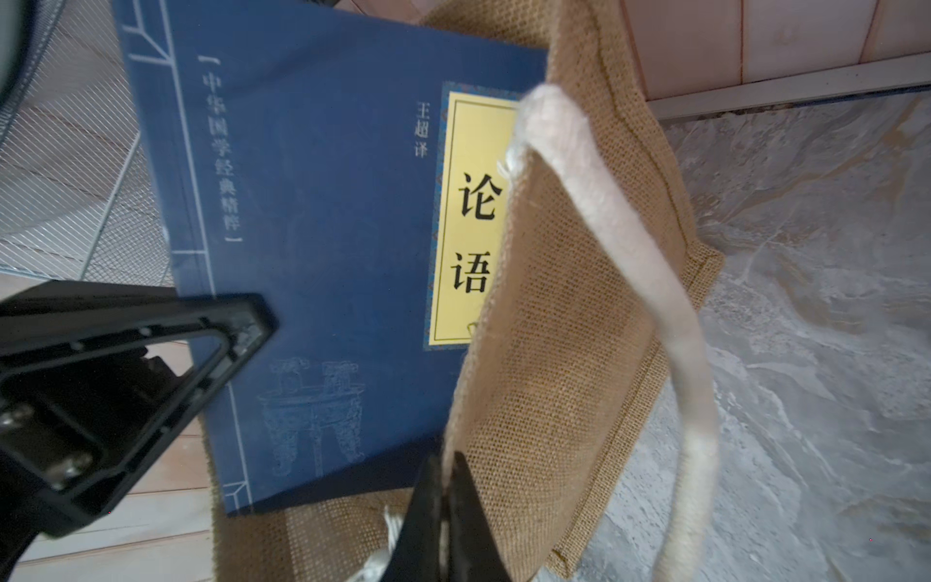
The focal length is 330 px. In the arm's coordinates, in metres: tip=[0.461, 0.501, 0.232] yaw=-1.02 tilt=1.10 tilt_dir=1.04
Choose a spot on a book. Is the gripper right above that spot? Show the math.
Book: pixel (325, 126)
Going straight down, the gripper lands at: (646, 462)
Offset right in the picture ≈ -0.002 m
Offset up in the picture ≈ 0.087 m
Picture right, in the arm's axes = (cos(yaw), sin(yaw)) = (cos(-1.02), sin(-1.02)) = (0.523, -0.852)
Picture up, in the arm's axes = (-sin(yaw), cos(yaw)) = (0.852, 0.523)
Move = offset right × picture right + offset up × picture up = -0.002 × (0.523, -0.852) + 0.087 × (0.852, 0.523) = (0.073, 0.047) m
New position = tip + move = (0.461, 0.501) + (0.073, 0.047) = (0.534, 0.548) m
Length of the move = √(0.073² + 0.047²) = 0.087 m
Lined up (within 0.02 m)? 0.087 ≥ 0.02, so no
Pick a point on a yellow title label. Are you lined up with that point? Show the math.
Yellow title label: pixel (480, 118)
Going straight down, the gripper lands at: (646, 462)
Offset right in the picture ≈ 0.028 m (measured parallel to the ground, though from here the point appears left of the landing spot)
Offset up in the picture ≈ 0.100 m
Picture right, in the arm's axes = (cos(yaw), sin(yaw)) = (cos(-1.02), sin(-1.02)) = (0.523, -0.852)
Picture up, in the arm's axes = (-sin(yaw), cos(yaw)) = (0.852, 0.523)
Move = offset right × picture right + offset up × picture up = 0.028 × (0.523, -0.852) + 0.100 × (0.852, 0.523) = (0.100, 0.028) m
New position = tip + move = (0.461, 0.501) + (0.100, 0.028) = (0.561, 0.529) m
Length of the move = √(0.100² + 0.028²) = 0.104 m
Lined up (within 0.02 m)? 0.104 ≥ 0.02, so no
